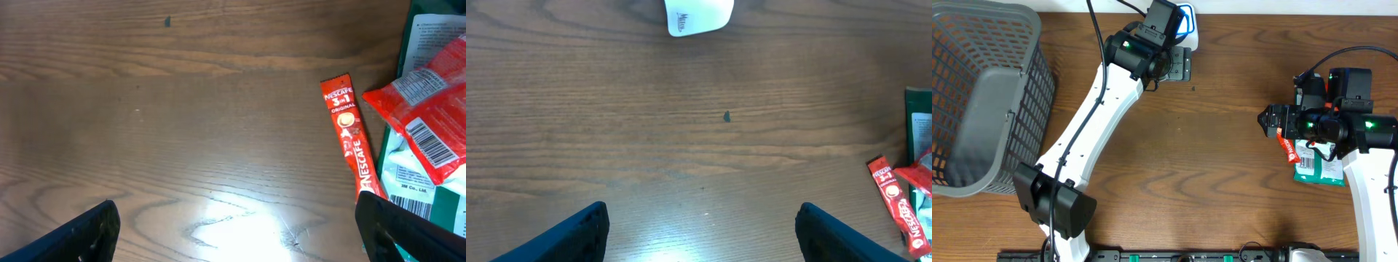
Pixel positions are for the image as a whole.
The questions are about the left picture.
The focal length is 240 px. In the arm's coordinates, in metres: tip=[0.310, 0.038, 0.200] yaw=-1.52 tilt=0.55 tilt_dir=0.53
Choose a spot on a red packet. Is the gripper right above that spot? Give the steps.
Red packet: at (427, 119)
Where the gripper would land: (277, 166)
Gap right in the picture ≈ 0.136 m
Gap up in the picture ≈ 0.051 m
Picture right, in the arm's axes = (cos(yaw), sin(yaw)) = (cos(-1.52), sin(-1.52)) = (0.051, -0.999)
Picture up, in the arm's axes = (-sin(yaw), cos(yaw)) = (0.999, 0.051)
Move = gap right · picture right + gap up · picture up = 0.136 · (0.051, -0.999) + 0.051 · (0.999, 0.051) = (0.058, -0.133) m
Target = tip + move = (0.310, 0.038) + (0.058, -0.133) = (0.368, -0.095) m
Length of the move = √(0.058² + (-0.133)²) = 0.145 m
Lined up (within 0.02 m)? 0.145 ≥ 0.02, so no
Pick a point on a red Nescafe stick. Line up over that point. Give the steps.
Red Nescafe stick: at (349, 134)
Where the gripper would land: (277, 166)
Gap right in the picture ≈ 0.082 m
Gap up in the picture ≈ 0.040 m
Picture right, in the arm's axes = (cos(yaw), sin(yaw)) = (cos(-1.52), sin(-1.52)) = (0.051, -0.999)
Picture up, in the arm's axes = (-sin(yaw), cos(yaw)) = (0.999, 0.051)
Move = gap right · picture right + gap up · picture up = 0.082 · (0.051, -0.999) + 0.040 · (0.999, 0.051) = (0.044, -0.080) m
Target = tip + move = (0.310, 0.038) + (0.044, -0.080) = (0.354, -0.042) m
Length of the move = √(0.044² + (-0.080)²) = 0.091 m
Already lined up (within 0.02 m)? 0.091 ≥ 0.02, so no
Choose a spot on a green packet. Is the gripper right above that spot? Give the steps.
Green packet: at (422, 36)
Where the gripper would land: (277, 166)
Gap right in the picture ≈ 0.155 m
Gap up in the picture ≈ 0.144 m
Picture right, in the arm's axes = (cos(yaw), sin(yaw)) = (cos(-1.52), sin(-1.52)) = (0.051, -0.999)
Picture up, in the arm's axes = (-sin(yaw), cos(yaw)) = (0.999, 0.051)
Move = gap right · picture right + gap up · picture up = 0.155 · (0.051, -0.999) + 0.144 · (0.999, 0.051) = (0.152, -0.148) m
Target = tip + move = (0.310, 0.038) + (0.152, -0.148) = (0.462, -0.110) m
Length of the move = √(0.152² + (-0.148)²) = 0.212 m
Lined up (within 0.02 m)? 0.212 ≥ 0.02, so no
